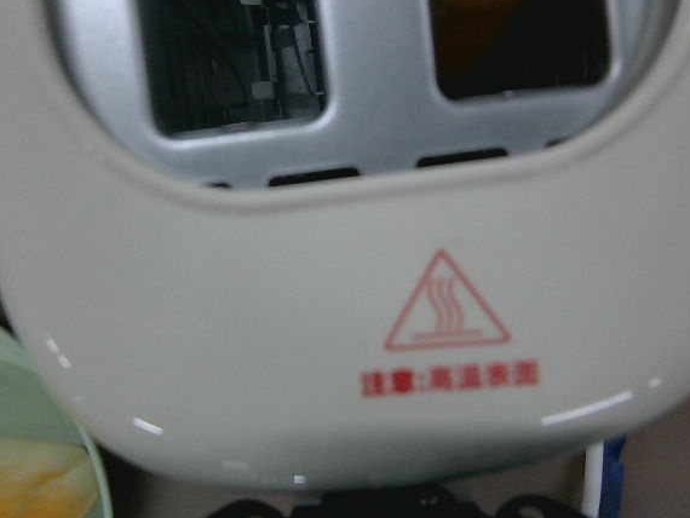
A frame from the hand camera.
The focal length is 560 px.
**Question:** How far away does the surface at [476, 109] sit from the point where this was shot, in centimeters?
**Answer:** 8.3 centimeters

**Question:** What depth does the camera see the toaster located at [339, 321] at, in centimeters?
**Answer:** 8.1 centimeters

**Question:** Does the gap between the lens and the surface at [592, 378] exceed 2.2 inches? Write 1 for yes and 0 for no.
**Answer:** 1

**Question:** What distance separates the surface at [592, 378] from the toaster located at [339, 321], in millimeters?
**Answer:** 38 millimeters

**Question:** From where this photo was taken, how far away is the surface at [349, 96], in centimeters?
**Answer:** 8.3 centimeters

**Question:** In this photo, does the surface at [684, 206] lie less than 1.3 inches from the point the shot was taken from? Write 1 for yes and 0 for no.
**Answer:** 0

